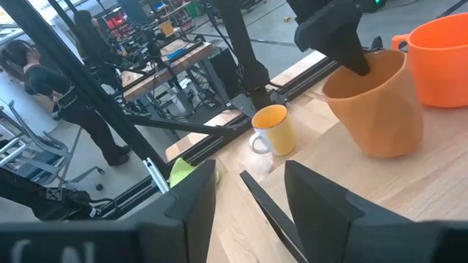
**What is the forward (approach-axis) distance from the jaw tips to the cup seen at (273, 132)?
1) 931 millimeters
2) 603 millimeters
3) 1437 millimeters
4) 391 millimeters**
4

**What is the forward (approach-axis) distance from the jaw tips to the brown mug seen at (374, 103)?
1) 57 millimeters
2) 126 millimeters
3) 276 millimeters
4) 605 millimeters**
2

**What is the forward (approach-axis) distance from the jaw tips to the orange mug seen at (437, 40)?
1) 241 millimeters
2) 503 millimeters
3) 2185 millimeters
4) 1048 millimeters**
1

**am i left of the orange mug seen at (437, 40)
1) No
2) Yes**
2

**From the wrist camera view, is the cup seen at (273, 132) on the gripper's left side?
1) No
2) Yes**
1

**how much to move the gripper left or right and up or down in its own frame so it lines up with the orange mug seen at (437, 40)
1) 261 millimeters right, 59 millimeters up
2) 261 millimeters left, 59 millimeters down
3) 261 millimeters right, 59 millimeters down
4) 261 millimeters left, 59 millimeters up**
1

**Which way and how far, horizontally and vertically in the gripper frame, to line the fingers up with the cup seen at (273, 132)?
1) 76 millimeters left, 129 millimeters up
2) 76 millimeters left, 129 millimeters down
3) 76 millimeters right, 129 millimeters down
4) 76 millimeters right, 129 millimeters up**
3

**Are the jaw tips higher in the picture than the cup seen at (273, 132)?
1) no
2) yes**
1

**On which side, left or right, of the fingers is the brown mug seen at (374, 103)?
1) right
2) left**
1

